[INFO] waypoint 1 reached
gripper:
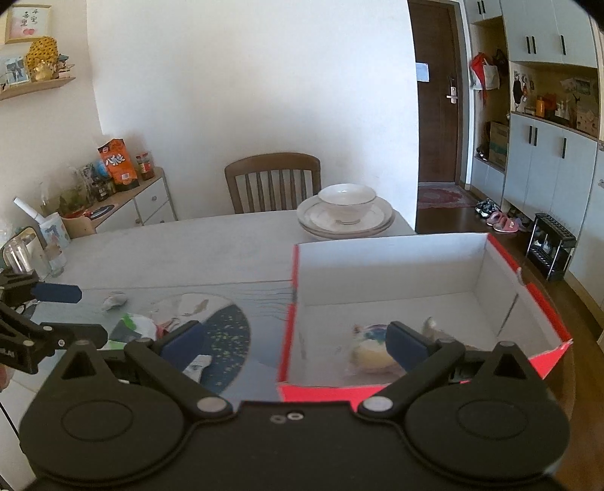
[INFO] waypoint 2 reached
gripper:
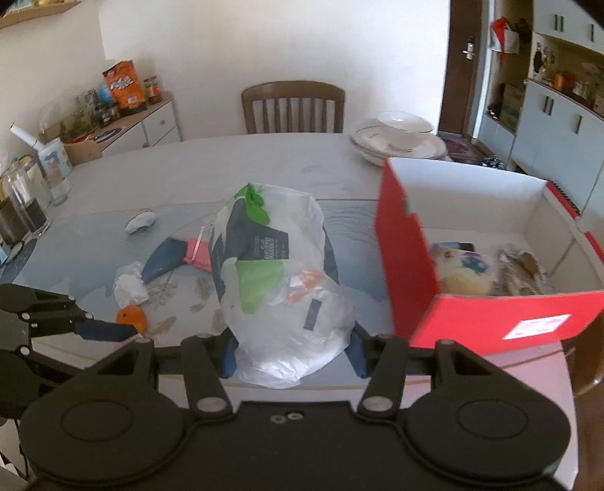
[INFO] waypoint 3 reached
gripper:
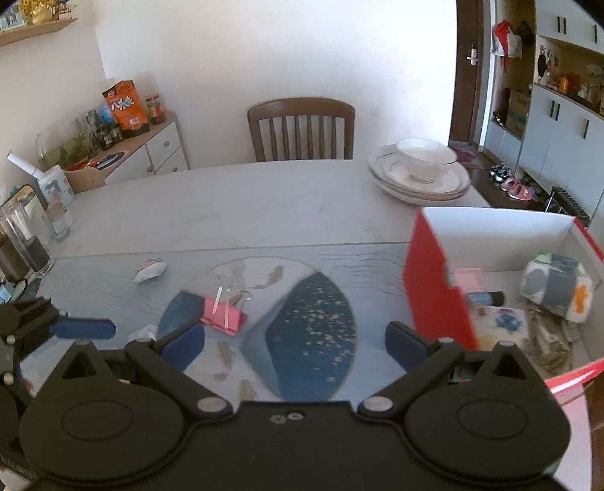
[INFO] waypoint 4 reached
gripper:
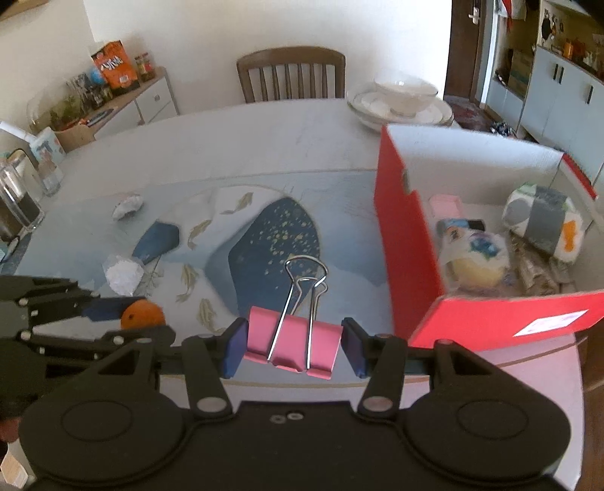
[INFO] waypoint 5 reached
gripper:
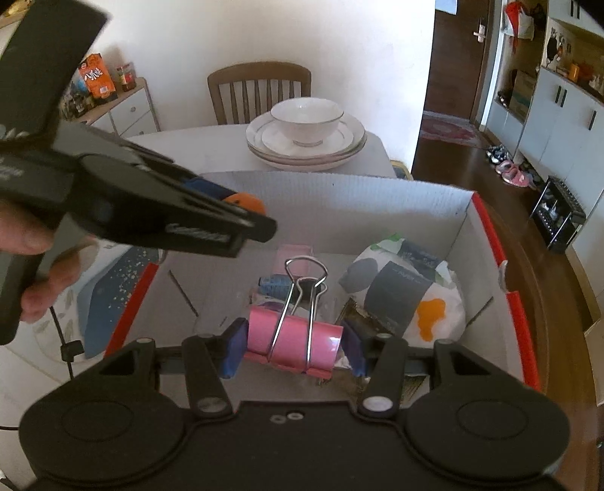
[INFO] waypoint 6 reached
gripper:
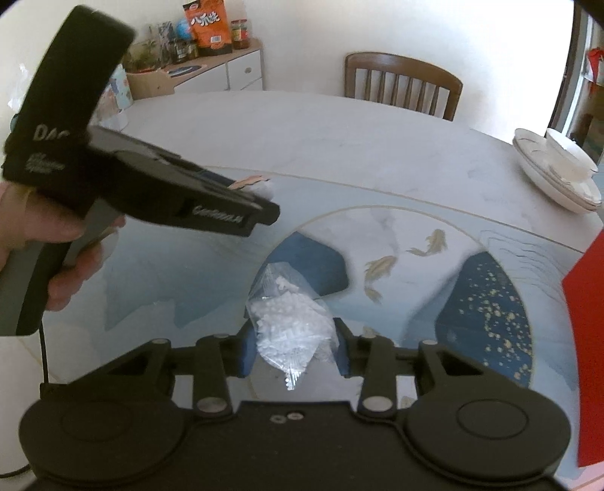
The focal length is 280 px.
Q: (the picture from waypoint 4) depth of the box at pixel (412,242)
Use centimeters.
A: 19.7 cm
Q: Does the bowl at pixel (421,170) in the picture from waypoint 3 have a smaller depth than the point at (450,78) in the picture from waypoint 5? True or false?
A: true
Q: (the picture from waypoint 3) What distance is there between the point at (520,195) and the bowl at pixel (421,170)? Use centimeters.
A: 213.1 cm
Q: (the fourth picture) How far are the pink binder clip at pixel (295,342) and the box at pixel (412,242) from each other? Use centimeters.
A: 12.1 cm
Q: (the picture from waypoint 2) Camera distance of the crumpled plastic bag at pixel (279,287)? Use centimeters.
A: 11.0 cm
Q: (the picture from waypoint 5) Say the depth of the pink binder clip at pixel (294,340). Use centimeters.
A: 12.8 cm
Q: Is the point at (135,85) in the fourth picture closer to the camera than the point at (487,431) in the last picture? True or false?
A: false
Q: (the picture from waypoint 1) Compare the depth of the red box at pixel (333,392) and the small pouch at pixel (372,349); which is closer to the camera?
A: the red box
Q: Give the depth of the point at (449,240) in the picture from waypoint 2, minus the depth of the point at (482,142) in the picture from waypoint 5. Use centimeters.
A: -170.9 cm
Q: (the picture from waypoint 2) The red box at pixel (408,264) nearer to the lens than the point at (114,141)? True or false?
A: true
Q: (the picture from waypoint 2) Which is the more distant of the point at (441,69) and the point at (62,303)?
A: the point at (441,69)
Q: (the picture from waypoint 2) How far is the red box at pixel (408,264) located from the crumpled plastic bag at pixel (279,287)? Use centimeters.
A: 17.0 cm
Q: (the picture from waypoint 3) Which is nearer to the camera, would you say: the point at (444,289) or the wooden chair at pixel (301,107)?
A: the point at (444,289)
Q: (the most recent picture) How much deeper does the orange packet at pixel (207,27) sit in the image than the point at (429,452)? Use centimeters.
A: 70.4 cm
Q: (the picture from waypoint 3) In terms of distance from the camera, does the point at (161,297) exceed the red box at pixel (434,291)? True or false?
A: true
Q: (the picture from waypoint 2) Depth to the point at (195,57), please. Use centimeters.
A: 97.9 cm
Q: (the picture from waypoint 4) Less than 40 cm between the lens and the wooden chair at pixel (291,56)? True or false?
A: false
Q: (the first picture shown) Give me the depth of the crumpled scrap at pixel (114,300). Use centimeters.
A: 43.9 cm
